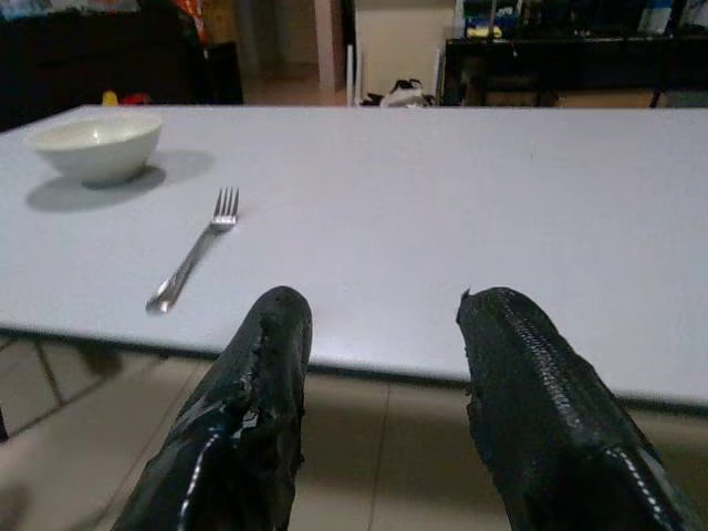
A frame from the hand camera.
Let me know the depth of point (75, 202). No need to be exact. 48 cm
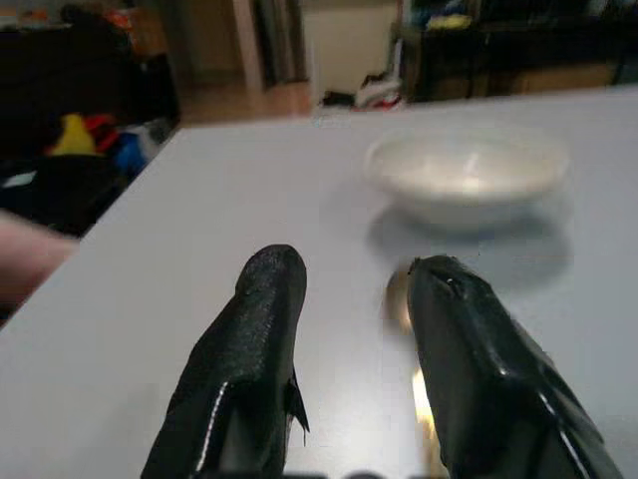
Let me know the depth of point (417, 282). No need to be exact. 9 cm
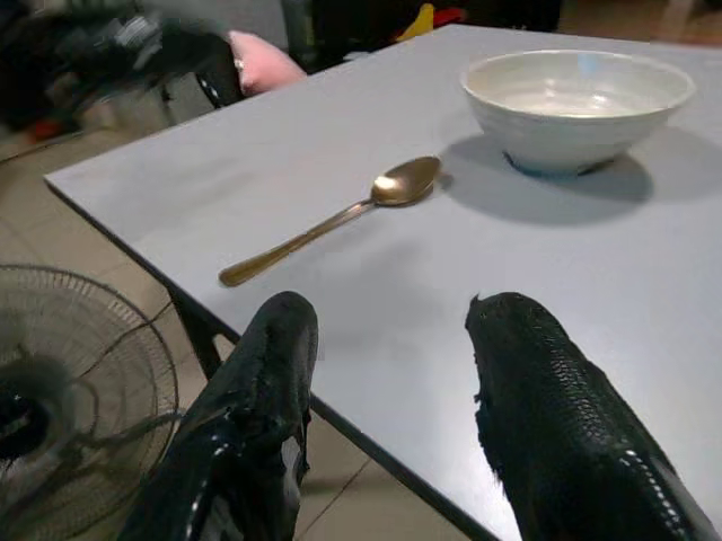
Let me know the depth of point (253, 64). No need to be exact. 87 cm
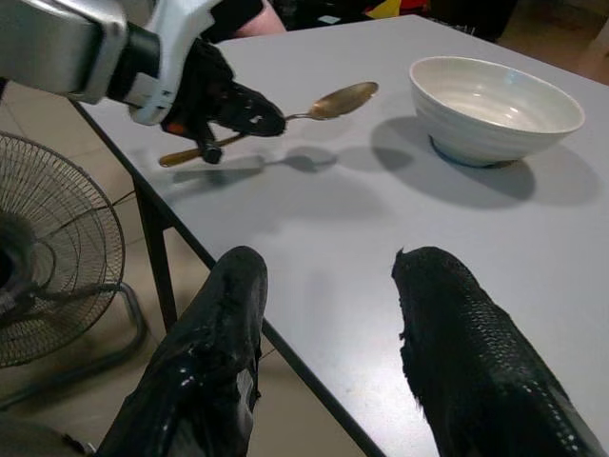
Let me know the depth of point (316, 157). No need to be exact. 35 cm
